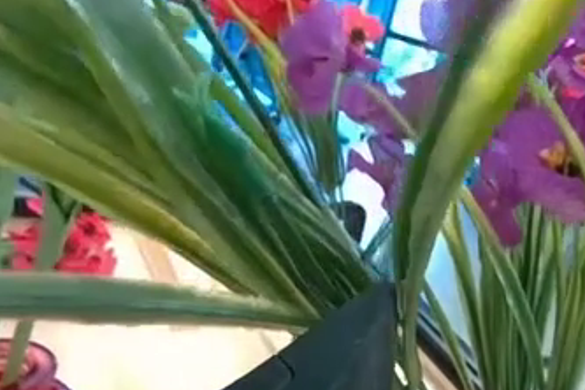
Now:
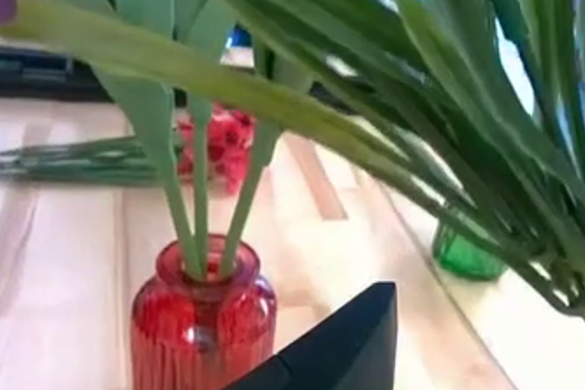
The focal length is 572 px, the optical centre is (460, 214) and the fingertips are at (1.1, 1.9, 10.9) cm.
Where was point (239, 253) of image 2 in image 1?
[32, 355]
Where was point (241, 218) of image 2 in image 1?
[31, 316]
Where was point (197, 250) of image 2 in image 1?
out of view
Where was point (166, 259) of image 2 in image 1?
out of view
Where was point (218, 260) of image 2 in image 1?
[4, 366]
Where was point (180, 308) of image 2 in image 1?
out of view
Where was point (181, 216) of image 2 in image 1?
out of view
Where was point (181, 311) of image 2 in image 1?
out of view
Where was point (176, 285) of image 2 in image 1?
out of view
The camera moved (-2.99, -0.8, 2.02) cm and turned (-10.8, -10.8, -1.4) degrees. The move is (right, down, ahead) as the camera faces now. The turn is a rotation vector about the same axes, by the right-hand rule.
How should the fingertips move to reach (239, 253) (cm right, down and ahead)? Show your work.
Match in image 1: (32, 355)
Lens distortion: too large to triangulate
Depth by eye ≈ 21.1 cm
Right of the camera = (x − centre x) × depth / focal length = (239 − 460) × 21.1 / 572 = -8.2 cm
Down from the camera = (y − centre y) × depth / focal length = (253 − 214) × 21.1 / 572 = 1.4 cm
From the fingertips = (right, down, depth) − fingertips = (-8.2, 1.4, 21.1) − (1.1, 1.9, 10.9) = (-9.3, -0.5, 10.2) cm
Between the fingers? no
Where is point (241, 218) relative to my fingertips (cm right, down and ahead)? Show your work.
Match in image 1: (31, 316)
Lens distortion: too large to triangulate
Depth by eye ≈ 18.6 cm
Right of the camera = (x − centre x) × depth / focal length = (241 − 460) × 18.6 / 572 = -7.1 cm
Down from the camera = (y − centre y) × depth / focal length = (218 − 214) × 18.6 / 572 = 0.1 cm
From the fingertips = (right, down, depth) − fingertips = (-7.1, 0.1, 18.6) − (1.1, 1.9, 10.9) = (-8.2, -1.8, 7.7) cm
Between the fingers? no
